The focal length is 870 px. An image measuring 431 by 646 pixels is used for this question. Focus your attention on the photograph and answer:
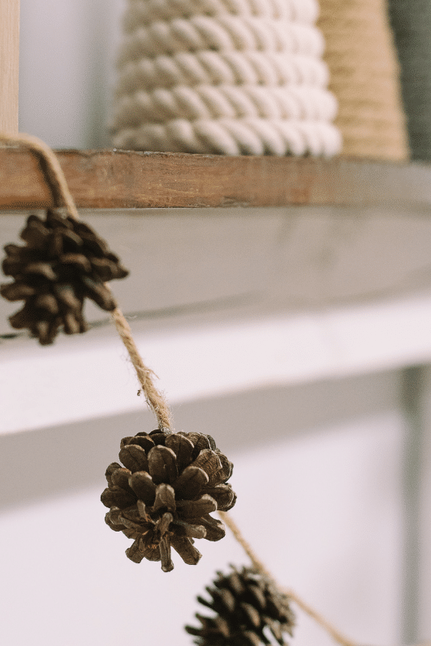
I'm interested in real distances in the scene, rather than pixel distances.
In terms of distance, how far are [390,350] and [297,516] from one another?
0.20 metres

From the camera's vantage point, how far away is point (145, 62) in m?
0.45

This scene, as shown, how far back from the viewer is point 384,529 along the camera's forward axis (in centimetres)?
94

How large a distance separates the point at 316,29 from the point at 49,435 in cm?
32

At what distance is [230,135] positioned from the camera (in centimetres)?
44

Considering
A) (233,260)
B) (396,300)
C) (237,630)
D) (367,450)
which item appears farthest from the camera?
(367,450)

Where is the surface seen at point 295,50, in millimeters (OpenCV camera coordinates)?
(43, -146, 463)

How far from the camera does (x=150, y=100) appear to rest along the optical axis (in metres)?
0.45

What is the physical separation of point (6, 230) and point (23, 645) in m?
0.31

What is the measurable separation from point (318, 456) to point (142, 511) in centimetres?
52

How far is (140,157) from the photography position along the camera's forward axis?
1.21 feet

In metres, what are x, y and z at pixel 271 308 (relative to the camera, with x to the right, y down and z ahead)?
(0.04, -0.01, 0.62)

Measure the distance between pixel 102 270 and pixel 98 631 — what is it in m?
0.43

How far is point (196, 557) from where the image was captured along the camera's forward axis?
1.03ft

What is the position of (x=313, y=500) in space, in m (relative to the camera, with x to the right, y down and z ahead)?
(0.09, 0.16, 0.83)

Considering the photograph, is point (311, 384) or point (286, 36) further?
point (311, 384)

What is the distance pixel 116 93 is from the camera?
48cm

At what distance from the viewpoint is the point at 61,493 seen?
62cm

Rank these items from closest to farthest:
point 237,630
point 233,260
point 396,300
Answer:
point 237,630, point 233,260, point 396,300

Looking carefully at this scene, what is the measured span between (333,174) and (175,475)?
8.4 inches

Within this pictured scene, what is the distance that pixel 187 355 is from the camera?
56cm

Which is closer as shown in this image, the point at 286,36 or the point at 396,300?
the point at 286,36

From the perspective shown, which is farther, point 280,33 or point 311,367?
point 311,367
